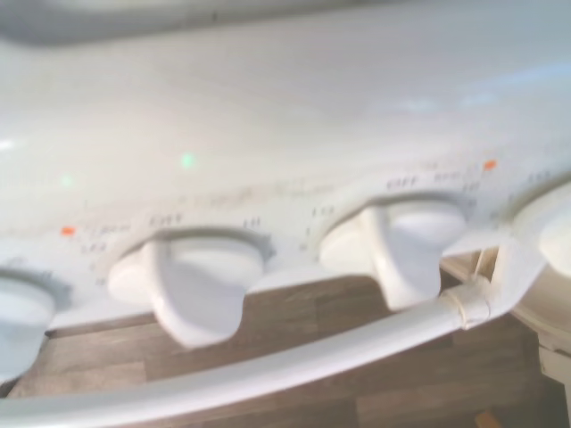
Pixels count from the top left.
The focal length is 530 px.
1. what is distance of pixel x=413, y=197 to the camera
I need it in mm. No need to be exact. Tell me briefly.
Close to 166 mm.
2. How far is pixel x=216, y=46 located from pixel x=168, y=29 (mm)? No need to be exact. Tell me briefly.
Best guess: 17 mm.
3. Which lies at a shorter distance from the camera: pixel x=216, y=46 or pixel x=345, y=254? Answer in a sentence.
Pixel x=216, y=46 is nearer the lens.
4. If I'm looking through this camera, how far away is pixel x=168, y=29 (mm)? No need to be exact. Answer in a sentence.
It's 130 mm away.
5. What distance separates pixel x=386, y=221 from the camera (mm)? No need to be exact. Answer in a sentence.
That's 161 mm.
6. Estimate the camera's range to pixel x=8, y=92. I need it in mm. No need to be exact. Answer in a sentence.
I'd say 117 mm.
7. From this vantage point, how far off is pixel x=309, y=347 (mm)? No need to be exact. Tell me briefly.
About 278 mm.
